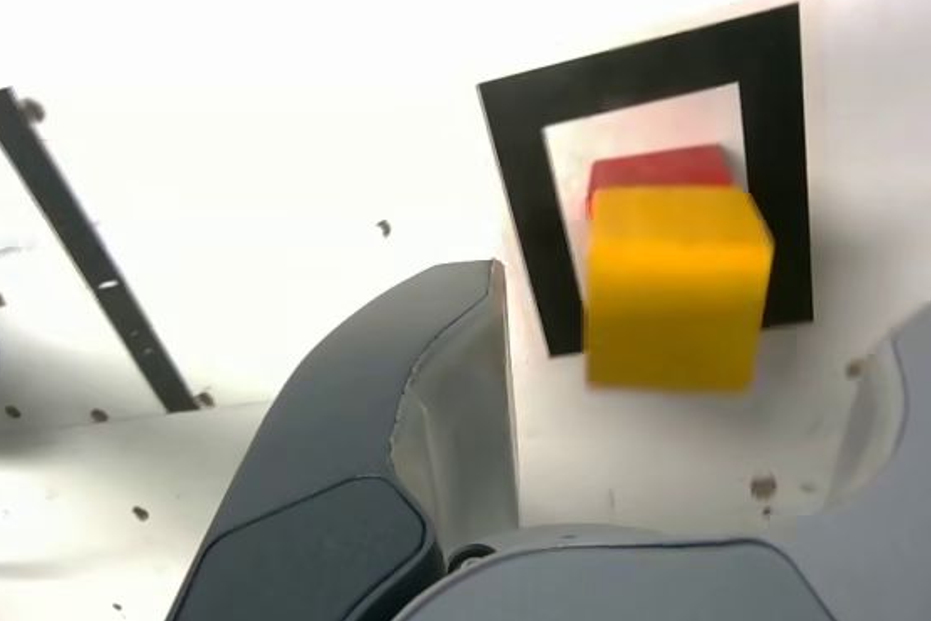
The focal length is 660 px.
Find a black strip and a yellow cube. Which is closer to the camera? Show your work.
Black strip: pixel (7, 125), depth: about 24.9 cm
Yellow cube: pixel (681, 255), depth: about 14.6 cm
Comparison: 14.6 < 24.9
Answer: yellow cube
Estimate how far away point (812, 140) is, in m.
0.203
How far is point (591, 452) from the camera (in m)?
0.281
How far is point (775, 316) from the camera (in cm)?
23.5
